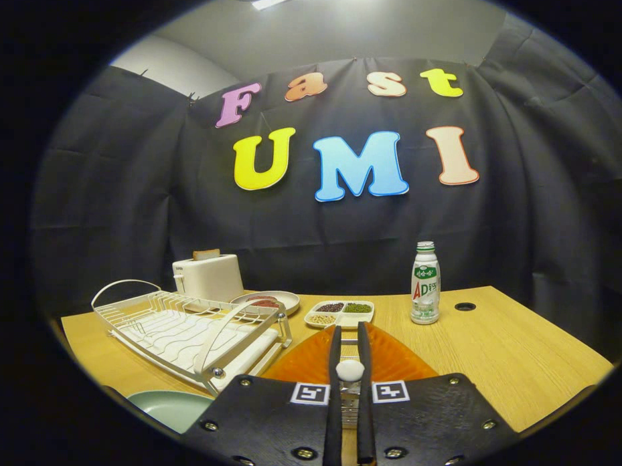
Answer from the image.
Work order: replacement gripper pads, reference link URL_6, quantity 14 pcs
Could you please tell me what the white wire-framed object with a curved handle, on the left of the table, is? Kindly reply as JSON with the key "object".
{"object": "dish rack"}
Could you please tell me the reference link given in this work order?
URL_6
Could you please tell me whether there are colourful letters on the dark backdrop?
Yes, there are.
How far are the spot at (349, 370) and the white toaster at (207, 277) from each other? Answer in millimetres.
576
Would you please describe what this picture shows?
A fisheye view shows a black and orange gripper facing a wooden table with a dish rack, a toaster, a divided dish of food and a bottle, in front of a dark curtain with colourful letters.
